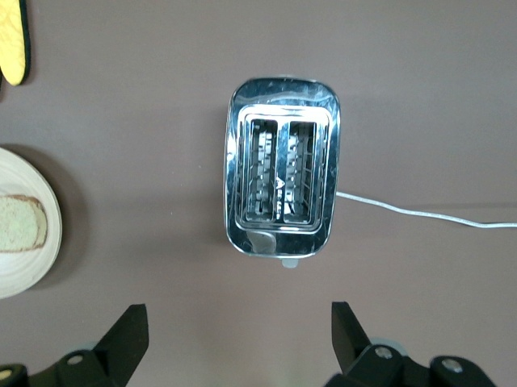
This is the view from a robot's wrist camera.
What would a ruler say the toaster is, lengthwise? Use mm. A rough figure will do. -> 242 mm.
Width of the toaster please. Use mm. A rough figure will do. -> 152 mm.
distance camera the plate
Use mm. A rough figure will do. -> 613 mm.
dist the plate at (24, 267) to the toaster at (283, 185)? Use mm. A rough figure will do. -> 554 mm.
